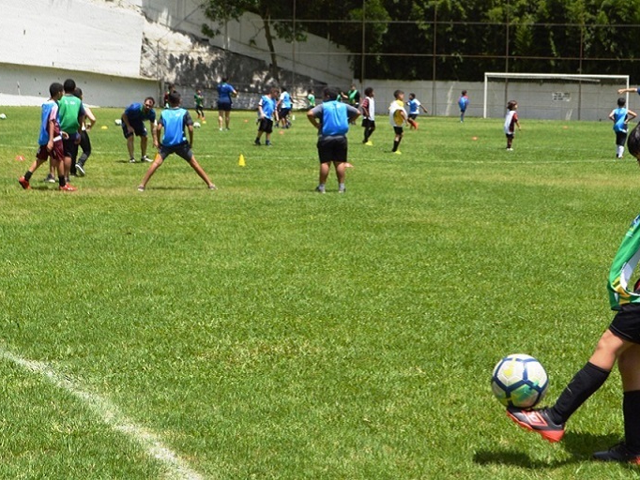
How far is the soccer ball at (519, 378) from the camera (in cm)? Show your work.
Edge pixels: (490, 381), (548, 381)
Physical size ≈ 27.9 cm
Apparent size = 548 − 490 = 58 px
Focal length ≈ 1090 px
Distance = focal length × physical size ÷ apparent size = 1090 × 27.9 ÷ 58 = 524.3 cm
